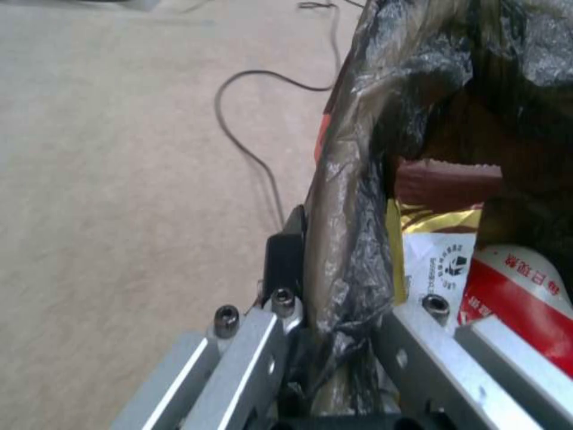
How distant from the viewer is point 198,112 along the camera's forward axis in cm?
72.4

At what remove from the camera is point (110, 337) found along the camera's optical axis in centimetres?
40.4

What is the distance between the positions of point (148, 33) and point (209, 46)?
0.599 feet

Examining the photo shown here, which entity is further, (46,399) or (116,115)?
(116,115)

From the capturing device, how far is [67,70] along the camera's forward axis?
0.71 meters

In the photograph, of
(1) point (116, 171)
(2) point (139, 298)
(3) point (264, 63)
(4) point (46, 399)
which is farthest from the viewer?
(3) point (264, 63)

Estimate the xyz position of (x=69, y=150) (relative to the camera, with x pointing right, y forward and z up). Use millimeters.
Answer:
(-430, 575, 102)

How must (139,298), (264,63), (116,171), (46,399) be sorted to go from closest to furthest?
(46,399)
(139,298)
(116,171)
(264,63)

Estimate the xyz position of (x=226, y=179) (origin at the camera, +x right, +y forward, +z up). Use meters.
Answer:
(-0.125, 0.619, 0.062)

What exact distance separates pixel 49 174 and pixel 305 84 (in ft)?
2.22

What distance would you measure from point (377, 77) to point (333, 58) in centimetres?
102.8

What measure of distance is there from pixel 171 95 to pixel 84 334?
49.4 centimetres

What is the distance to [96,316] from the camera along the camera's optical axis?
0.41m

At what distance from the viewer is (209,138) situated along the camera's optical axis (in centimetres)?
68.0

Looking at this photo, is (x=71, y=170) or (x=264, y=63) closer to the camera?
(x=71, y=170)

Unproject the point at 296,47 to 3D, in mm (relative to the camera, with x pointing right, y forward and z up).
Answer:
(42, 1055, 467)

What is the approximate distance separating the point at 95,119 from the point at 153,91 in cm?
15.1

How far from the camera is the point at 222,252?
0.52 meters

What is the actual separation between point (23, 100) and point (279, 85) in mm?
616

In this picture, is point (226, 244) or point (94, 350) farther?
point (226, 244)

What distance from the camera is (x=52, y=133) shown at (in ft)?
1.94

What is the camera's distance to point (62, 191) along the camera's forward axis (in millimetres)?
517

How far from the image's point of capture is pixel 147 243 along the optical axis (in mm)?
496
